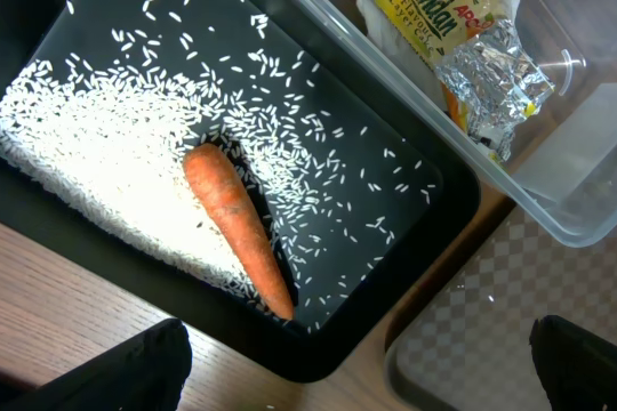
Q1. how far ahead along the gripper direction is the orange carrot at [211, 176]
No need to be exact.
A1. 13 centimetres

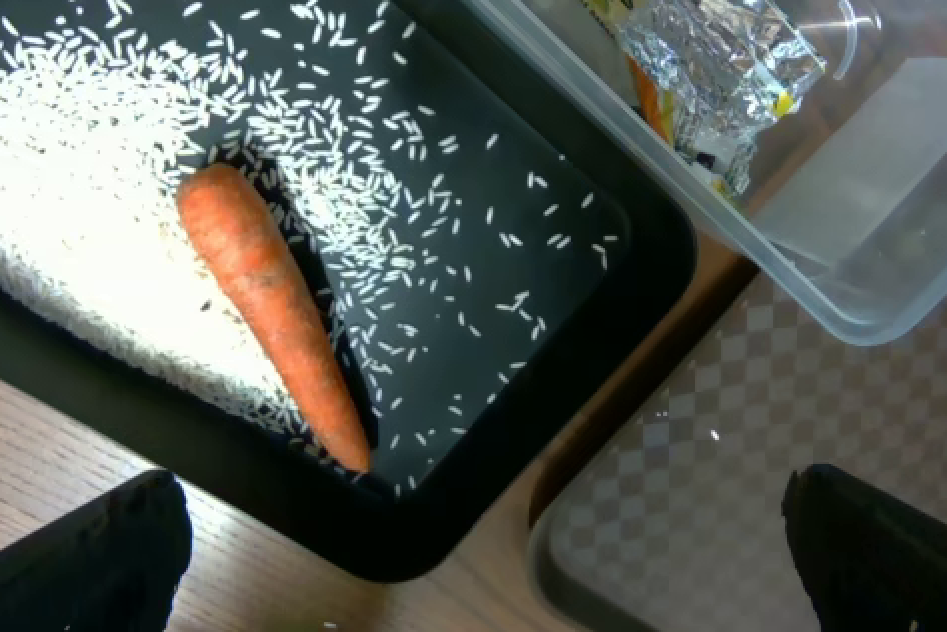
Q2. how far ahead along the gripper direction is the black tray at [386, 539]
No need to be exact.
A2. 13 centimetres

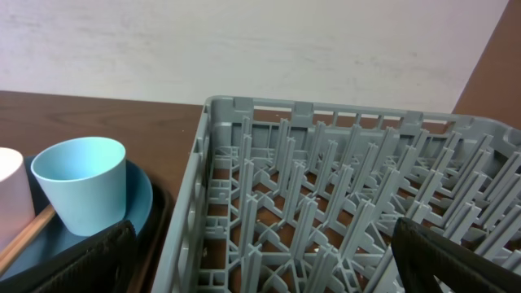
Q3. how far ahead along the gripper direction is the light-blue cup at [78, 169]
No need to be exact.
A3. 17 centimetres

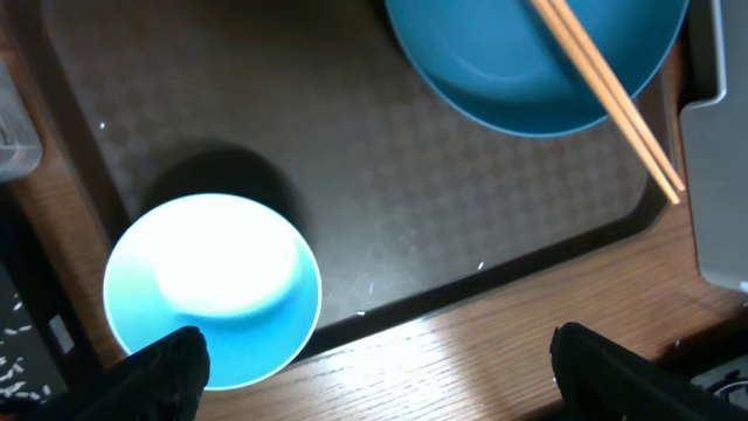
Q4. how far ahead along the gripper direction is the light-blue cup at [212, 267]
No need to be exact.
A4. 14 centimetres

